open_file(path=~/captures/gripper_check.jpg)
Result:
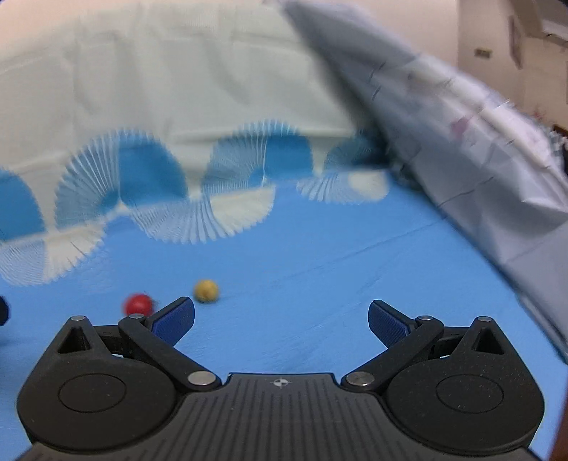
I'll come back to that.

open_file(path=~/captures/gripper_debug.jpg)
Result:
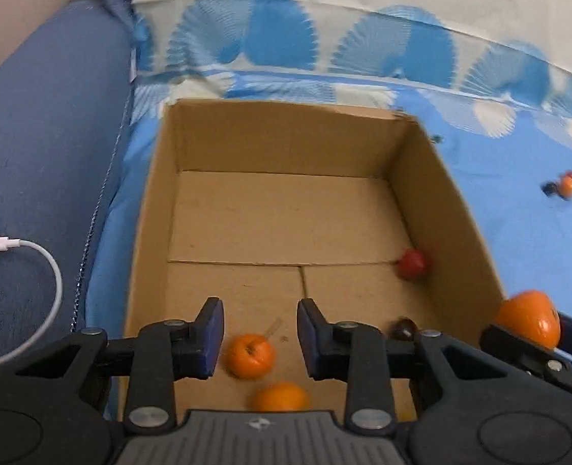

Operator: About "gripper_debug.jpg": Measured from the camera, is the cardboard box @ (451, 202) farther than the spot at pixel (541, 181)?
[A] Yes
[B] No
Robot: [B]
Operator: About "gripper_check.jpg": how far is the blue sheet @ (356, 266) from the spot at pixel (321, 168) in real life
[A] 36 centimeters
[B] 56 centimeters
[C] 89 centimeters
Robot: [A]
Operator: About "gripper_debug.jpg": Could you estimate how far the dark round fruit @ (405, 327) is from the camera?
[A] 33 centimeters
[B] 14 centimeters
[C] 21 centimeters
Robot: [A]
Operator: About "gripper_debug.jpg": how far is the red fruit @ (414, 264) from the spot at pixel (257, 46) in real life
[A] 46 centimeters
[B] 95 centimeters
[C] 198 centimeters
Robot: [A]
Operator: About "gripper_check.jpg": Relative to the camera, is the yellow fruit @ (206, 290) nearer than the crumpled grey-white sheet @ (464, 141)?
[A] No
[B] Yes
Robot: [B]
